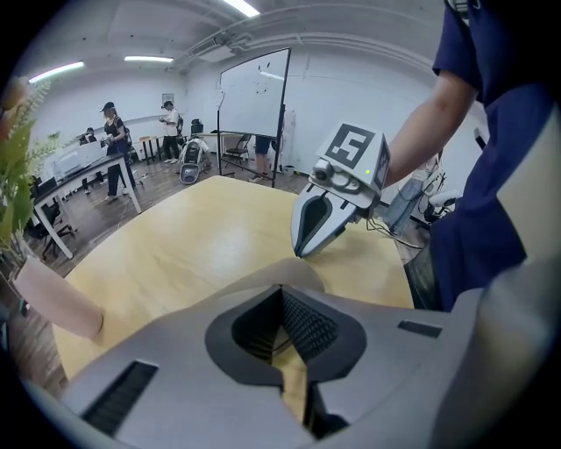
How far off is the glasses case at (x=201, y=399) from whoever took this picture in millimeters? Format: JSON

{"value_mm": null}

From this vantage point, how far off is point (x=394, y=246) in millimeters? Format: JSON

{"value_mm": 266}

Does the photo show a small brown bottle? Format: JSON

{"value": false}

What's the distance to the tabletop at (x=263, y=237) from the camera position in millimeters? Format: JSON

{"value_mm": 246}

Let me check the distance from point (x=387, y=249) to point (x=277, y=120). (in millimeters) Format: JSON

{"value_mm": 1383}

